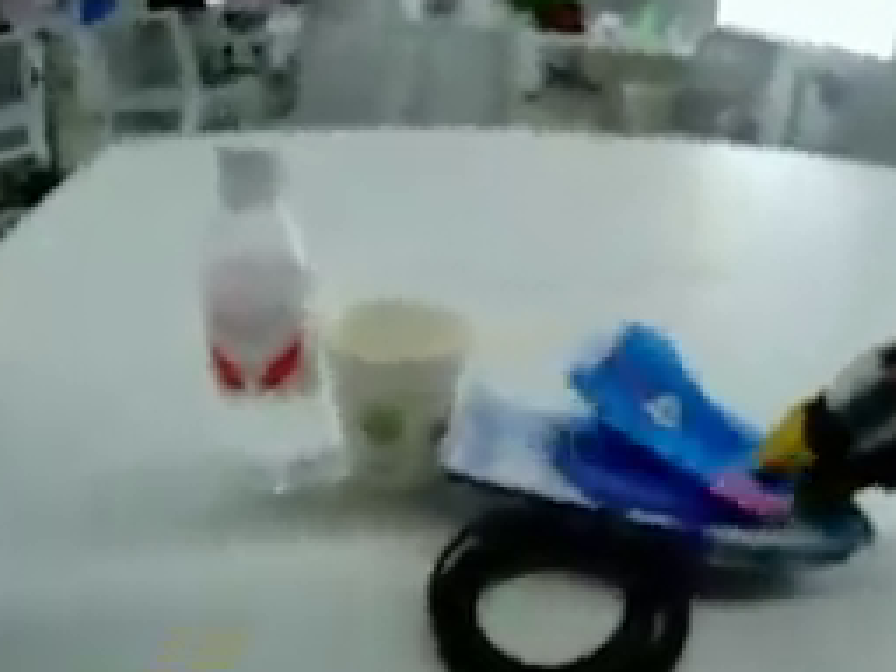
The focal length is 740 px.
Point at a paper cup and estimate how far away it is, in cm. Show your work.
Pixel: (393, 348)
Edge pixels: (364, 484), (407, 304)
Apparent span = √((407 - 364)² + (484 - 304)²) = 185 px
Physical span ≈ 9.5 cm
Distance from the camera = focal length × physical span / apparent span = 740 × 9.5 / 185 = 38.0 cm
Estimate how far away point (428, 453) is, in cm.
37.0
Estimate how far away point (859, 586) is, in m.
0.347
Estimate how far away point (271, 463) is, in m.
0.359
